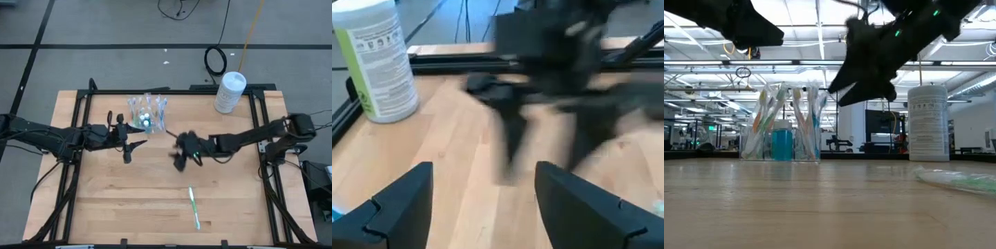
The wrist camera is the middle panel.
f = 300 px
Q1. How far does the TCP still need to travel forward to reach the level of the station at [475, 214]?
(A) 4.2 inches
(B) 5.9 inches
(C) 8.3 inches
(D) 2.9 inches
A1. (C) 8.3 inches

